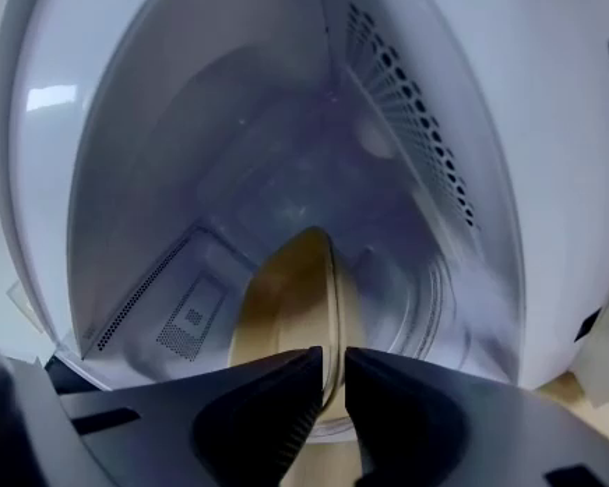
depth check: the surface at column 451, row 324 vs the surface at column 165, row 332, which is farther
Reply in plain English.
My answer is the surface at column 165, row 332.
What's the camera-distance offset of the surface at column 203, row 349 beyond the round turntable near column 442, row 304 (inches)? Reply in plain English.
Just about 5.3 inches.
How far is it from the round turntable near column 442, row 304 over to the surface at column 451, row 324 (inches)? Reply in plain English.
Close to 0.7 inches.
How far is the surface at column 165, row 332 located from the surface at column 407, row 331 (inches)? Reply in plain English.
Straight line: 11.6 inches.
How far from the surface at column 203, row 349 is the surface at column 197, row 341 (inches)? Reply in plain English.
0.6 inches or so.
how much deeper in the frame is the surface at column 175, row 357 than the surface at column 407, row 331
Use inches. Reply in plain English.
The surface at column 175, row 357 sits 3.5 inches further back.
